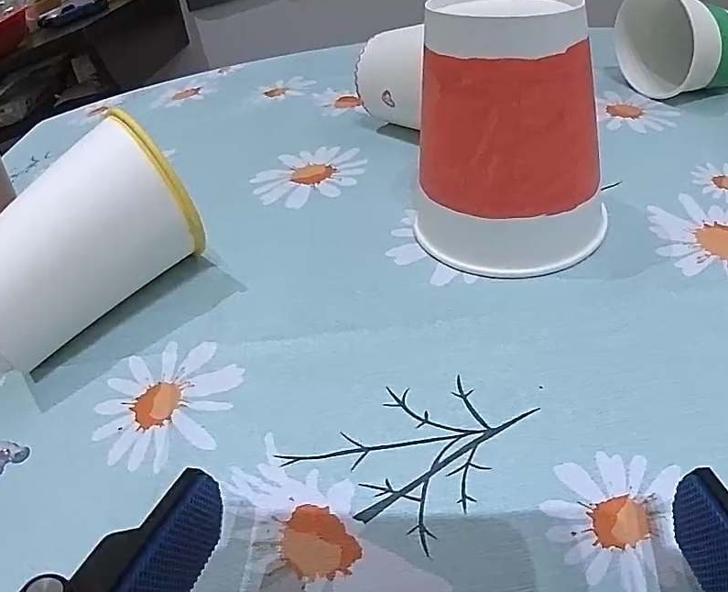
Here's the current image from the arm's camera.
Operator: Is pixel (251, 343) nearer to the camera than pixel (657, 0), or the other way round?
Robot: Pixel (251, 343)
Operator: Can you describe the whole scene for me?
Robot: Several cups are spread over a table covered with a light blue, flower-patterned cloth. One cup with a red band stands upside down, while others lie on their sides. Two dark gripper fingers show at the bottom, and a dark piece of furniture with items on it is in the upper left.
Operator: Estimate depth: pixel (646, 347).
Robot: 157 millimeters
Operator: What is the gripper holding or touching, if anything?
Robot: Nothing; it looks empty
Operator: the green-banded cup near (689, 40) further than 100 millimeters from cam
Robot: Yes
Operator: Need to know if the red-banded white paper cup near (507, 146) is further from the camera than the plain white cup near (392, 76).
Robot: No
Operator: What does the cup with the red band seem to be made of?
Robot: Paper
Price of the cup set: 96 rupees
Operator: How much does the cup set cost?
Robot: 96 rupees
